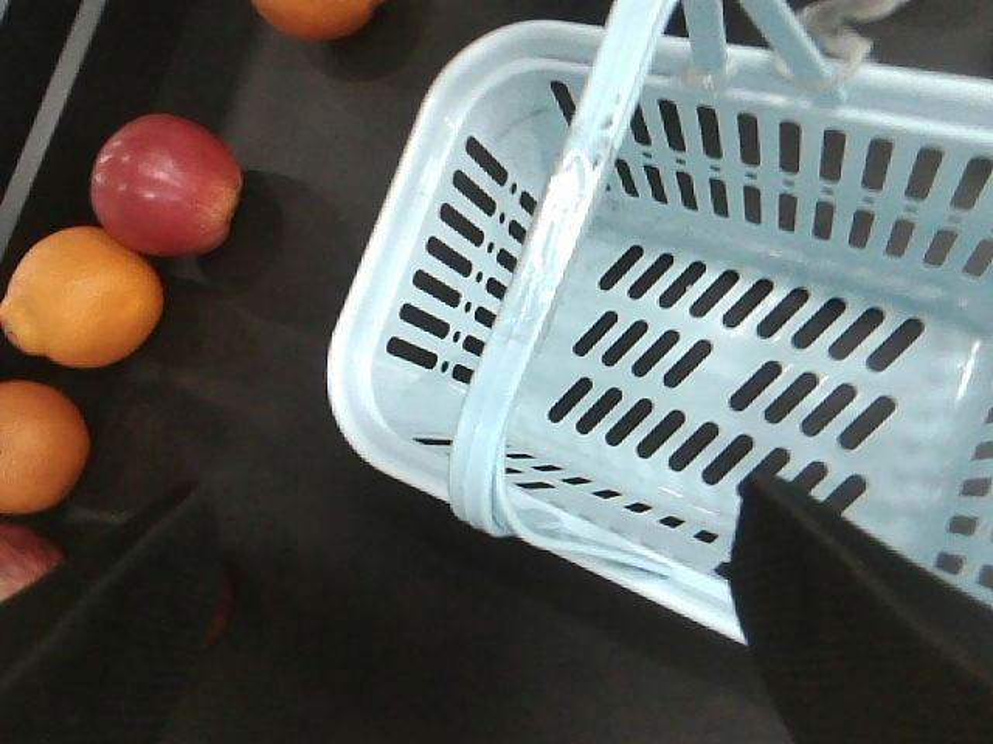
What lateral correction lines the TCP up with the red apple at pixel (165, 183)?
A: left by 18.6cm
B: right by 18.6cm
A: left by 18.6cm

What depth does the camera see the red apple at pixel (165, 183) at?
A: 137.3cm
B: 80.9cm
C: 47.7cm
C: 47.7cm

